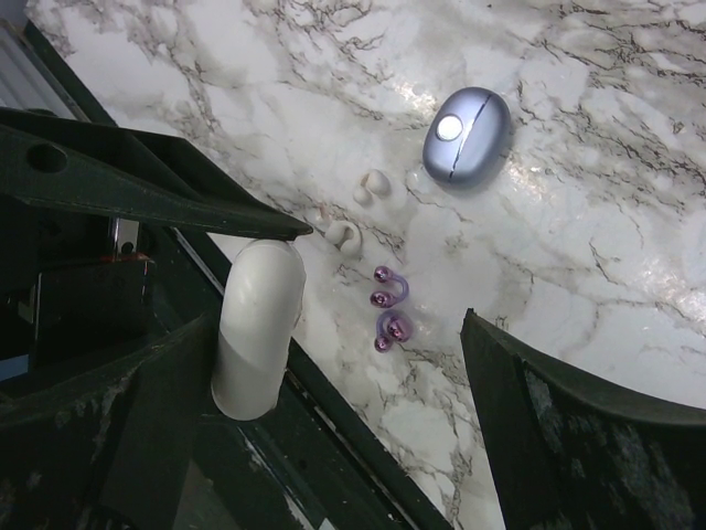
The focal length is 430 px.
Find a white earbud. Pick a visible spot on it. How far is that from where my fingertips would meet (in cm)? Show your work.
Where the fingertips would meet: at (338, 324), depth ~ 14.9 cm
White earbud: at (342, 234), depth ~ 32.7 cm
Forward = object depth - fingertip depth = 32.7 - 14.9 = 17.8 cm
Right of the fingertips ~ -0.4 cm
Down from the fingertips ~ -4.4 cm
Distance = sqrt(forward**2 + right**2 + down**2) = sqrt(17.8**2 + (-0.4)**2 + (-4.4)**2) = 18.3 cm
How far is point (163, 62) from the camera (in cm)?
40.9
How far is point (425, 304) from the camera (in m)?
0.30
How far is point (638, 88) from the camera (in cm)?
25.1
